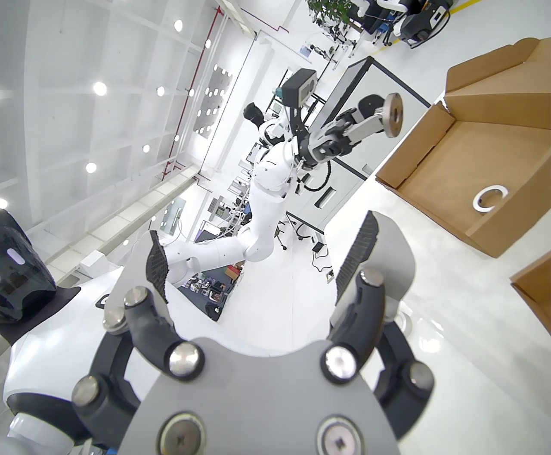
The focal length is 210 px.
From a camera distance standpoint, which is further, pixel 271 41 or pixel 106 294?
pixel 271 41

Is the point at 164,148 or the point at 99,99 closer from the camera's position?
the point at 99,99

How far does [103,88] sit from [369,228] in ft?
16.405

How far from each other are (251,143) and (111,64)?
339.3cm

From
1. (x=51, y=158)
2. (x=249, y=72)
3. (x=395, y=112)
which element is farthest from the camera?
(x=249, y=72)

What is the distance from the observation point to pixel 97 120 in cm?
374.4

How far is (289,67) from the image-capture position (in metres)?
5.310

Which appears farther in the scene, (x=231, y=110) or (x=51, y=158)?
(x=231, y=110)

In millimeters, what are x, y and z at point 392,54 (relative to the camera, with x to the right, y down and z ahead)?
(2004, -2578, 2977)

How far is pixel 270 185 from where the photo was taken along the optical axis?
0.475 metres

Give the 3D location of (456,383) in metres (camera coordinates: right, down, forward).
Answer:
(0.248, 0.207, 0.233)

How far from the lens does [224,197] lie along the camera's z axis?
6.212m

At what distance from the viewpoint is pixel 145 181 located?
5.926m

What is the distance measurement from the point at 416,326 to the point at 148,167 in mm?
6736

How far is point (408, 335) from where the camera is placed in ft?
1.062

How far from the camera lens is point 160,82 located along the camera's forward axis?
467.8cm

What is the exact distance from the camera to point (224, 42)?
541.3cm

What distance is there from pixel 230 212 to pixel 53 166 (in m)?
3.662

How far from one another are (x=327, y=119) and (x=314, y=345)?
0.952 meters

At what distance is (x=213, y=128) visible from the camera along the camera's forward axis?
6.081m

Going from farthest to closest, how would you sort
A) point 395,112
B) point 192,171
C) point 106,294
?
point 192,171, point 106,294, point 395,112

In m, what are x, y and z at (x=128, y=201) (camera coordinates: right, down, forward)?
(-3.781, -0.528, 5.771)

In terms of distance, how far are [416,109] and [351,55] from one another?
4604mm
